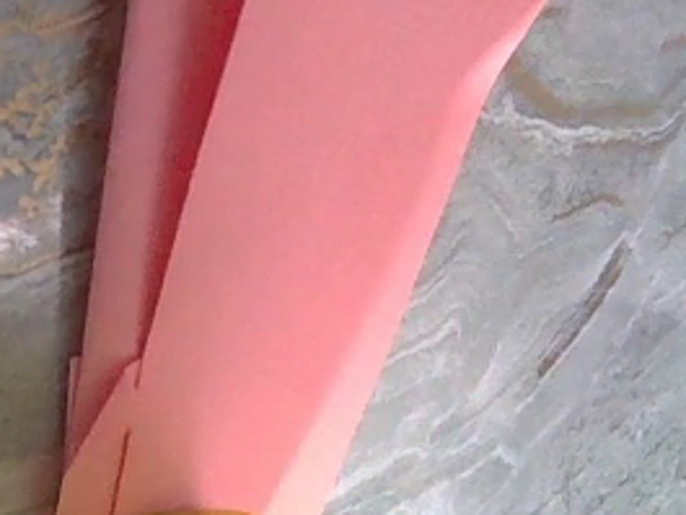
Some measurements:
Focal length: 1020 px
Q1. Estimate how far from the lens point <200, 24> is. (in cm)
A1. 7.4 cm

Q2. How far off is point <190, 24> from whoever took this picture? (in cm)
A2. 7.3 cm

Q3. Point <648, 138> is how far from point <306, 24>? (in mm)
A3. 77 mm

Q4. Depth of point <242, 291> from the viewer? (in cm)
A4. 8.7 cm

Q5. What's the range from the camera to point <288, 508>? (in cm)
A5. 10.4 cm

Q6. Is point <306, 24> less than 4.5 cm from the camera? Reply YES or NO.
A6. NO

